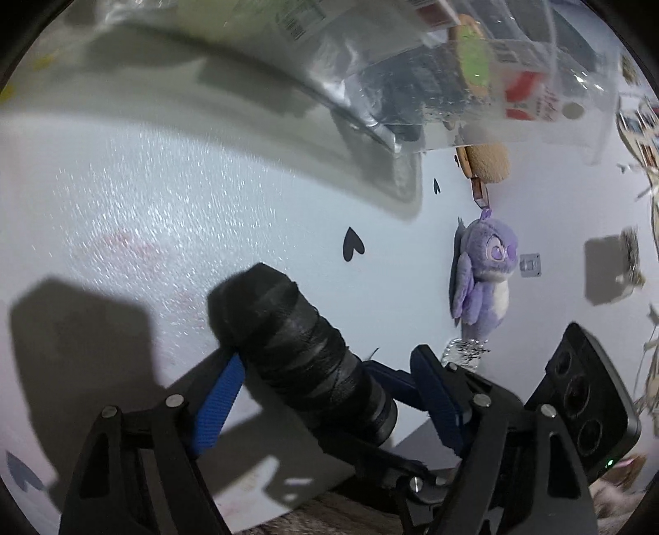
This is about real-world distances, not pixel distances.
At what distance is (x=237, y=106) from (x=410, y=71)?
108 mm

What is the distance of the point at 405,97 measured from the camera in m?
0.139

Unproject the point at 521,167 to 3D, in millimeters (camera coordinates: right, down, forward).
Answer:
(492, -291, 449)

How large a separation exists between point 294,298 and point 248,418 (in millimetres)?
78

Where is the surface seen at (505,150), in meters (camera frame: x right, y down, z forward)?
(0.395, -0.291, 0.397)

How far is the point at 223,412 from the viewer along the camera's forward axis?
8.0 cm

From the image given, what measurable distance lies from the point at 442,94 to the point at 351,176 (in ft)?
0.313

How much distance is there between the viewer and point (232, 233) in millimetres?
119

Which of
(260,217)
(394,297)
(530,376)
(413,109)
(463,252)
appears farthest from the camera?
(530,376)

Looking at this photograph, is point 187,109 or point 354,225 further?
point 354,225

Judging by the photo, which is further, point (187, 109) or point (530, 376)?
point (530, 376)

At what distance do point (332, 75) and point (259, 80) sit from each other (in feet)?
0.161

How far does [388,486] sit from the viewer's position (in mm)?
84

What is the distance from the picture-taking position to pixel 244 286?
102 millimetres

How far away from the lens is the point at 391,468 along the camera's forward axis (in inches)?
3.40

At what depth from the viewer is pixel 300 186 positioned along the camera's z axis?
147 mm

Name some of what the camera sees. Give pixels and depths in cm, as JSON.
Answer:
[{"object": "purple plush owl", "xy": [486, 276], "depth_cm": 32.5}]

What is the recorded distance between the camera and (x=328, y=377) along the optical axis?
100 millimetres
